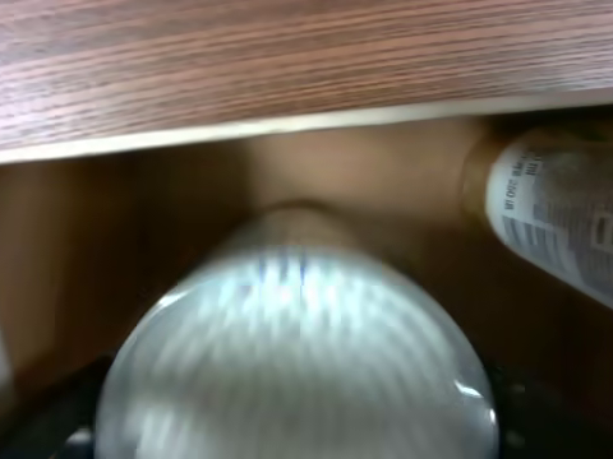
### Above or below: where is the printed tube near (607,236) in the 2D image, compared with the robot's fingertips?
The printed tube near (607,236) appears above the robot's fingertips in the 2D image.

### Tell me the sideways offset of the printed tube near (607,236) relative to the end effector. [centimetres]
It's 7.0 centimetres to the right.

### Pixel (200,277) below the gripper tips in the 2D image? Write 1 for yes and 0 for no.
0.

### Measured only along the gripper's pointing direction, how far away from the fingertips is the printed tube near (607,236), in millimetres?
About 12 millimetres along the axis.

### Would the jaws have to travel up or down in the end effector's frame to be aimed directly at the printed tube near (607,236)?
Go up.

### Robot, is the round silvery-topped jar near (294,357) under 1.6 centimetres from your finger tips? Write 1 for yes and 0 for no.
0

